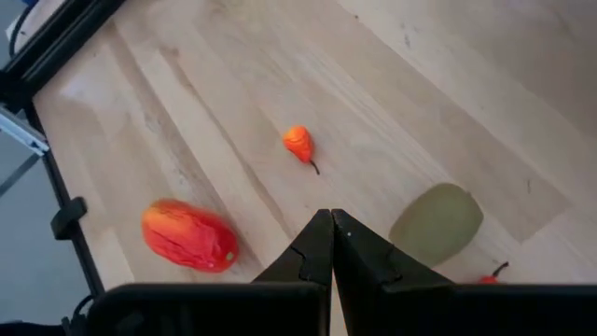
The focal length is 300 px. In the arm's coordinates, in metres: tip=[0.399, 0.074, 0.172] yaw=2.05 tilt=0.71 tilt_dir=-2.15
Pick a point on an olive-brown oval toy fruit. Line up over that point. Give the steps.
Olive-brown oval toy fruit: at (436, 224)
Where the gripper would land: (391, 238)
Offset right in the image: about 0.037 m
Offset up in the image: about 0.009 m
Image right, in the arm's axes = (cos(yaw), sin(yaw)) = (cos(2.05), sin(2.05)) = (-0.461, 0.887)
Image up, in the arm's axes = (-sin(yaw), cos(yaw)) = (-0.887, -0.461)
Move = offset right * image right + offset up * image up = 0.037 * (-0.461, 0.887) + 0.009 * (-0.887, -0.461) = (-0.025, 0.029) m
Goal = tip + move = (0.399, 0.074) + (-0.025, 0.029) = (0.374, 0.103) m
Distance to move = sqrt((-0.025)^2 + 0.029^2) = 0.038 m
Lined up to begin with (within 0.02 m)? 0.038 >= 0.02, so no
